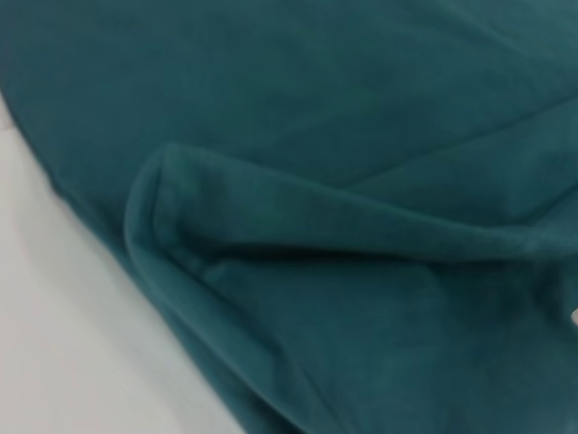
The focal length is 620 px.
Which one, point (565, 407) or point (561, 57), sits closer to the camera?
point (565, 407)

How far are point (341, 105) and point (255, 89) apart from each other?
48 mm

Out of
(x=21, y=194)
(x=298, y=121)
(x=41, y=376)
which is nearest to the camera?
(x=41, y=376)

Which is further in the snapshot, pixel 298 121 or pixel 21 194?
pixel 298 121

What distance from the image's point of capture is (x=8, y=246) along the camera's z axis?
26.9 centimetres

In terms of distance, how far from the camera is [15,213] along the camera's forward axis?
0.28m

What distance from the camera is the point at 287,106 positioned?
1.108ft

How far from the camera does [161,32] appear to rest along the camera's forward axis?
349mm

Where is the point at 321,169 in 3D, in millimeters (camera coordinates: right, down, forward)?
(16, -24, 318)

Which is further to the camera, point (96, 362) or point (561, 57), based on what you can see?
point (561, 57)

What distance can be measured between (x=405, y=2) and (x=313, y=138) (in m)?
0.14

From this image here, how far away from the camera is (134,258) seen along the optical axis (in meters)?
0.26

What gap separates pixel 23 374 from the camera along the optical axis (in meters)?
0.24

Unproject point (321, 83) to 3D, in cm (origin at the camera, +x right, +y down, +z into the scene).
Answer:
(1.8, -7.5, 35.1)

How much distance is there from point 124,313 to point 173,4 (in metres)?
0.19

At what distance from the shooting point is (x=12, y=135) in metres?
0.30

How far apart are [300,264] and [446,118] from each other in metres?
0.13

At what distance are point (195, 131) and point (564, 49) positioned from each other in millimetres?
244

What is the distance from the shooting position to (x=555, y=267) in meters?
0.30

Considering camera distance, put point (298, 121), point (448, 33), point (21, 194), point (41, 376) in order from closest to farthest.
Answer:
point (41, 376) → point (21, 194) → point (298, 121) → point (448, 33)

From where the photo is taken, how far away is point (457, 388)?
26.1 centimetres

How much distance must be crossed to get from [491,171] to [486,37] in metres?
0.11

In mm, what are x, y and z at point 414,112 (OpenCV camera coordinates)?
(70, -58, 350)
